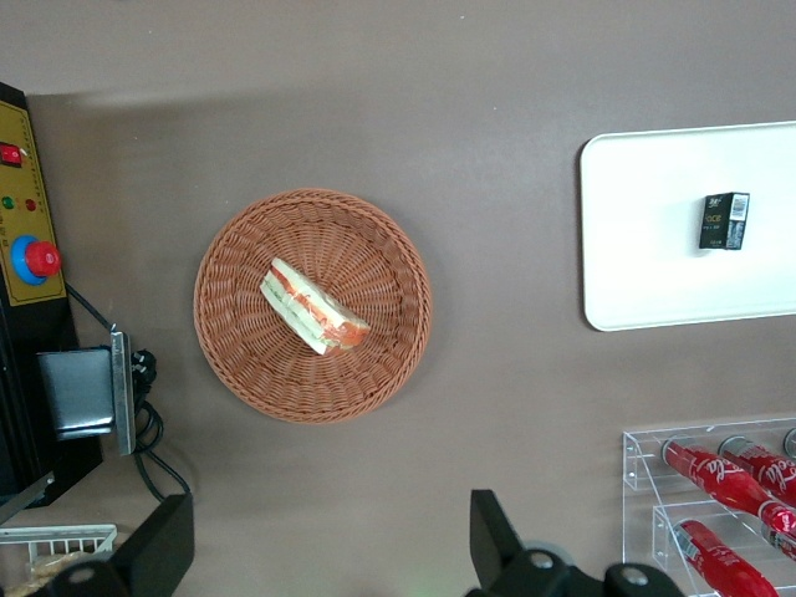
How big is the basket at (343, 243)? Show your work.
Real size ≈ 29.0 cm
Edge pixels: (194, 306), (430, 306)
Size in the image = 430 - 194 = 236 px
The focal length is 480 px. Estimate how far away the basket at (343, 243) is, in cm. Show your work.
Depth = focal length × real size / size in the image = 480 × 29.0 / 236 = 59.0 cm
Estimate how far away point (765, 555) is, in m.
0.722
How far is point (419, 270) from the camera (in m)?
0.602
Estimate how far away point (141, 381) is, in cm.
60.1
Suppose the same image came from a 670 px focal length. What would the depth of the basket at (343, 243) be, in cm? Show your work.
Depth = focal length × real size / size in the image = 670 × 29.0 / 236 = 82.3 cm
